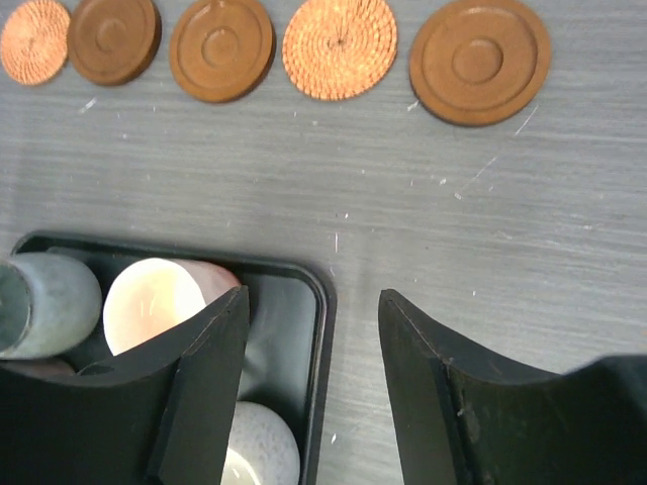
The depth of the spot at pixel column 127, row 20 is 16.0 inches.
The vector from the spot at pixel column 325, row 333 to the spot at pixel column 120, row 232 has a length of 9.3 inches.
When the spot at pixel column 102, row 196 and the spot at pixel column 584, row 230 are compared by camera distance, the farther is the spot at pixel column 102, row 196.
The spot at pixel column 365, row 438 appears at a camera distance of 13.3 inches.
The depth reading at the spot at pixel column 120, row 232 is 15.9 inches.
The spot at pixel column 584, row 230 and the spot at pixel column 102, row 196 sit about 17.6 inches from each other.
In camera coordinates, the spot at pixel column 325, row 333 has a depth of 13.2 inches.
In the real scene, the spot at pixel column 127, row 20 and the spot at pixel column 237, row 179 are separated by 8.3 inches, point to point.
